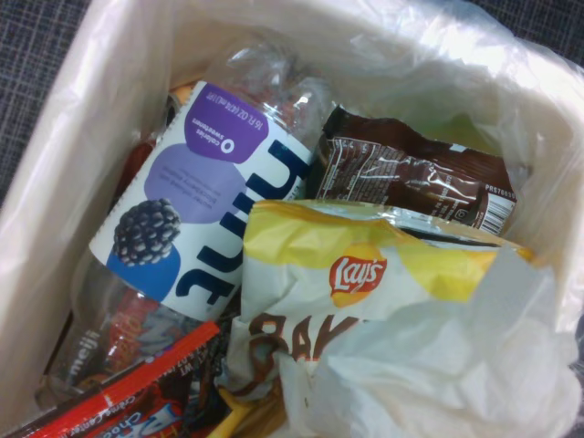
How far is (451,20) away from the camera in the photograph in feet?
0.853

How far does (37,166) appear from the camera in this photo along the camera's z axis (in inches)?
8.53
